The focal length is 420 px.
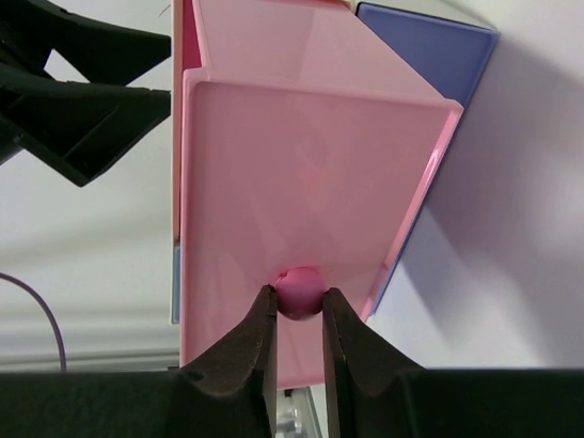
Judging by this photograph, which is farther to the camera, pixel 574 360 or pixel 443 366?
pixel 443 366

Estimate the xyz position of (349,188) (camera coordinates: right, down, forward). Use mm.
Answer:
(18, -9, 129)

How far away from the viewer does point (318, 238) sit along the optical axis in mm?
138

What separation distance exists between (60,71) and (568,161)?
0.655 meters

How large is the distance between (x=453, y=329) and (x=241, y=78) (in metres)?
0.199

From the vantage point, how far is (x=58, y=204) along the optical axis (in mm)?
722

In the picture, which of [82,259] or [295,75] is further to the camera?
[82,259]

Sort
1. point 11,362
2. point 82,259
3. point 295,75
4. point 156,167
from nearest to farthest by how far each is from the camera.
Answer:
point 295,75
point 156,167
point 82,259
point 11,362

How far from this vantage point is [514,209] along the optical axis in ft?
0.655

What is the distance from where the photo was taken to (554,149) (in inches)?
7.03

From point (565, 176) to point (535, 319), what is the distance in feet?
0.213

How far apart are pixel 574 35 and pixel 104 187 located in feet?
2.292

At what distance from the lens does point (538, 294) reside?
18.3 centimetres

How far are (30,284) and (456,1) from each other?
0.855 metres

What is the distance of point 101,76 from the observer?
0.349 m

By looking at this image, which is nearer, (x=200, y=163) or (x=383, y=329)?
(x=200, y=163)

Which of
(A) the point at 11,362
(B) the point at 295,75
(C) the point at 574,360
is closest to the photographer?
(B) the point at 295,75

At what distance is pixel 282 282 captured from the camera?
0.464ft

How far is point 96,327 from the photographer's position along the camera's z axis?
2.957ft

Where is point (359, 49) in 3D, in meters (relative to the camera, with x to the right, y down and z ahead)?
(0.023, -0.057, 0.143)

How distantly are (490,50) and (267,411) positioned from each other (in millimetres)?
217

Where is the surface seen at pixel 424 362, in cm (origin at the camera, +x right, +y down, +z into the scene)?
(8.6, 9.4, 26.7)

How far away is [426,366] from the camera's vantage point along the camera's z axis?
26.5 centimetres
